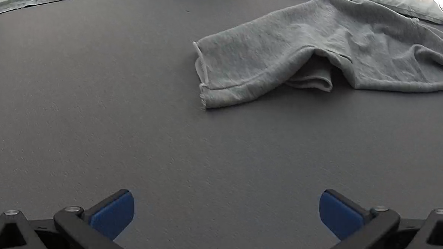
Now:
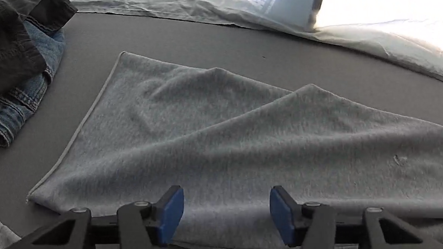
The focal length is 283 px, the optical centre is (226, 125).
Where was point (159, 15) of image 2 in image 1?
out of view
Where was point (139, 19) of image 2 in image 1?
[58, 4]
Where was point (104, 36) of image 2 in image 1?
[23, 28]
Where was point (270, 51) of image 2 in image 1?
[194, 4]
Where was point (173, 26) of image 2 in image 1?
[91, 2]
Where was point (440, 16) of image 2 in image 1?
out of view
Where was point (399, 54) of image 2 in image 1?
out of view
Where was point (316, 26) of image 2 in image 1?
out of view
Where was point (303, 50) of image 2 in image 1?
out of view
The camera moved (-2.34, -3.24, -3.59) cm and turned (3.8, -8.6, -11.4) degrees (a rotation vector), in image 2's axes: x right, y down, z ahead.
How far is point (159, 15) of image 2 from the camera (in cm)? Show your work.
Match in image 1: out of view, so can't triangulate
Estimated depth ~ 47.3 cm
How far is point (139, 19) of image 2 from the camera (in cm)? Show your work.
Match in image 1: (58, 4)
Lens distortion: too large to triangulate
Estimated depth ~ 46.7 cm
